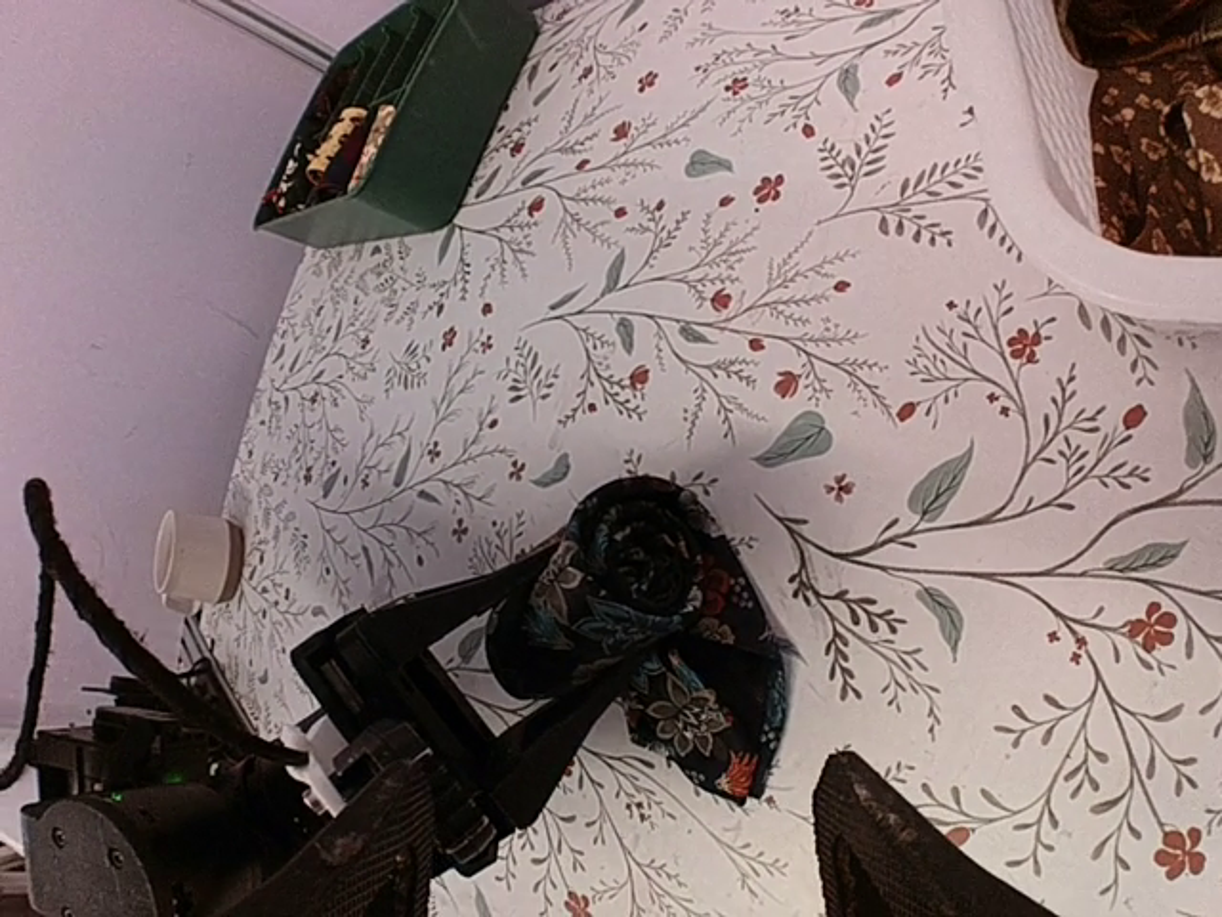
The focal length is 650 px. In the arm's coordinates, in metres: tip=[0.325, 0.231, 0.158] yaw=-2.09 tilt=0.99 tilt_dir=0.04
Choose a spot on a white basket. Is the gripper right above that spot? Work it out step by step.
White basket: pixel (1028, 90)
Where the gripper would land: (888, 712)
Offset right in the image ≈ 0.094 m
Offset up in the image ≈ 0.138 m
Image right, in the arm's axes = (cos(yaw), sin(yaw)) = (cos(-2.09), sin(-2.09)) = (-0.496, -0.868)
Image up, in the arm's axes = (-sin(yaw), cos(yaw)) = (0.868, -0.496)
Move = offset right * image right + offset up * image up = 0.094 * (-0.496, -0.868) + 0.138 * (0.868, -0.496) = (0.073, -0.150) m
Target = tip + move = (0.325, 0.231) + (0.073, -0.150) = (0.398, 0.081) m
Length of the move = sqrt(0.073^2 + (-0.150)^2) = 0.167 m
Lined up (within 0.02 m)? 0.167 >= 0.02, so no
